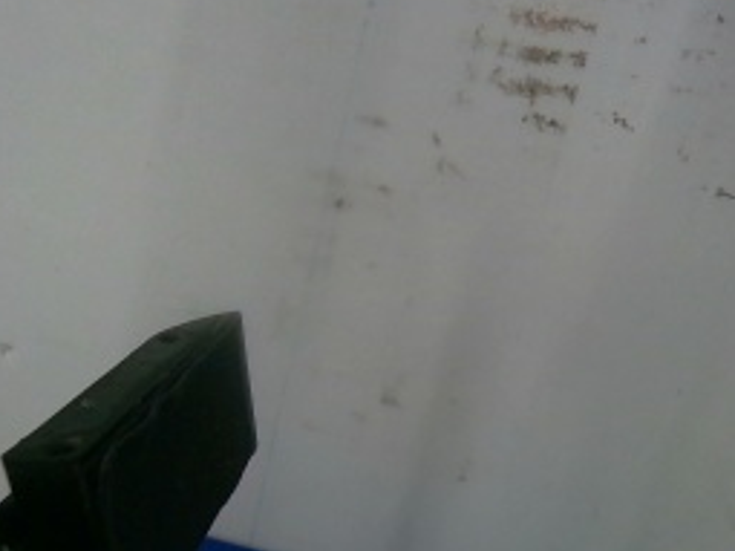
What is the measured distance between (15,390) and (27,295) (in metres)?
0.041

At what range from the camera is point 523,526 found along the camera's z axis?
238mm

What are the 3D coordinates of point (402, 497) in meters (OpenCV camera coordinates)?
(0.014, 0.088, 0.246)

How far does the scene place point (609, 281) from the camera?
0.712 feet

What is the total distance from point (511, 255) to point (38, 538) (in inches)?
7.21

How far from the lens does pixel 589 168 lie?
0.698 ft

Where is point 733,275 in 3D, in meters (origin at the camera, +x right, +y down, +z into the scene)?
(0.131, 0.000, 0.208)

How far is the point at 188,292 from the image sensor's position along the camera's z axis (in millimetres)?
252

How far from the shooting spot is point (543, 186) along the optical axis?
0.217m

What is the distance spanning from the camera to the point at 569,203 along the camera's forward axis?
8.51 inches

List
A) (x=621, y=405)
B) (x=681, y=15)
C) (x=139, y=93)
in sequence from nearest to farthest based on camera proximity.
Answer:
(x=681, y=15), (x=621, y=405), (x=139, y=93)

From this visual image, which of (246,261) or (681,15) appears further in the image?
(246,261)

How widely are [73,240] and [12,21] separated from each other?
0.080 meters

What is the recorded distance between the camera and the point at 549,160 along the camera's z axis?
21.5 centimetres

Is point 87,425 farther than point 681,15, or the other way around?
point 681,15

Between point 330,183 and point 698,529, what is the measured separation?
0.194m

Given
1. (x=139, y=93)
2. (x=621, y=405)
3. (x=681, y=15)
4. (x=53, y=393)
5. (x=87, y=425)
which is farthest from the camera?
(x=53, y=393)

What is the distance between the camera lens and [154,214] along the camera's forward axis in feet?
0.818

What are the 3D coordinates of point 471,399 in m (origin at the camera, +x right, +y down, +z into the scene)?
(0.040, 0.047, 0.234)

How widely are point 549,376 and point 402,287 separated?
6.4 cm

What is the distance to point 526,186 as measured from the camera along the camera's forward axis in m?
0.218

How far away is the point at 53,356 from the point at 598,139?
0.226 meters

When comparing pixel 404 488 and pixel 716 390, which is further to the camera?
pixel 404 488
